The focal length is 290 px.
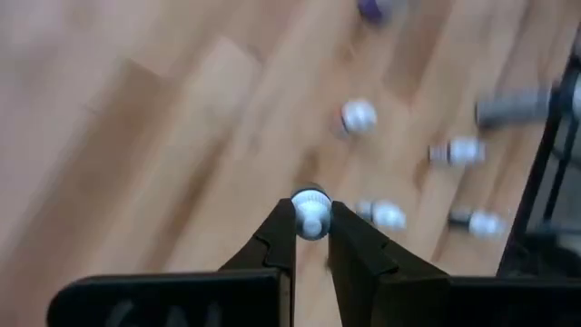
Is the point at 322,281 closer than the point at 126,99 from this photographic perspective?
No

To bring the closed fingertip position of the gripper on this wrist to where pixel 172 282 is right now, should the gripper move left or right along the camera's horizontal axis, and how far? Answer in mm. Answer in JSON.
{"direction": "left", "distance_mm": 24}

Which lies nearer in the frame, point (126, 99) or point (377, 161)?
point (126, 99)

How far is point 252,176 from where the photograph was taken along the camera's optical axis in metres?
0.227

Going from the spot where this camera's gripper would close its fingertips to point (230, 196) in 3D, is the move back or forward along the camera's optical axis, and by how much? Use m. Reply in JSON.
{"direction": "forward", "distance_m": 0.111}

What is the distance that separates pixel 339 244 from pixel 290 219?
1.6 centimetres

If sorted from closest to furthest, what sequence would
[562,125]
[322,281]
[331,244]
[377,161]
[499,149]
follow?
[331,244] < [322,281] < [377,161] < [499,149] < [562,125]

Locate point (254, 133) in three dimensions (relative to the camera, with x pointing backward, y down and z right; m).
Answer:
(-0.227, -0.025, -0.029)

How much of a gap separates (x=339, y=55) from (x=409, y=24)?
8.3cm

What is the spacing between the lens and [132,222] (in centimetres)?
19.7

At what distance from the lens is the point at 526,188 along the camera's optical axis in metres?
0.332

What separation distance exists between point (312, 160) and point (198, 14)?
139 mm

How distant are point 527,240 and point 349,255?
14.37 inches

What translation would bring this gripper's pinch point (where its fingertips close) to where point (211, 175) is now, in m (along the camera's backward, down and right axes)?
(-0.106, -0.012, -0.069)

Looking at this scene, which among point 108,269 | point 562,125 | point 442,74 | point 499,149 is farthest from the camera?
point 562,125

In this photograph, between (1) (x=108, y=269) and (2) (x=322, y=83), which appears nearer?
(1) (x=108, y=269)

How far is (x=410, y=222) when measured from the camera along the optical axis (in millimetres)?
281

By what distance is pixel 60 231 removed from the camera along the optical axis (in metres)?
0.182

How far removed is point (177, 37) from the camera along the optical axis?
0.679 ft

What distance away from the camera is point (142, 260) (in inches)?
7.81

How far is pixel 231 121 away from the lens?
0.725 feet

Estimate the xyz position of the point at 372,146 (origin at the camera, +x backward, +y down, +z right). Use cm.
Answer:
(-26.6, -1.7, 7.2)

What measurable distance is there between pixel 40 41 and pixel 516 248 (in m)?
0.461

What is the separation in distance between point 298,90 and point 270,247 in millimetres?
189

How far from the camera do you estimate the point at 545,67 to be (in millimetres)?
342

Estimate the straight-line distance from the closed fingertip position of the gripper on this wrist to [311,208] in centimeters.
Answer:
1.3

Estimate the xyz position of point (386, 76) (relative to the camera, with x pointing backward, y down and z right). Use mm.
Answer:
(-266, -81, 85)
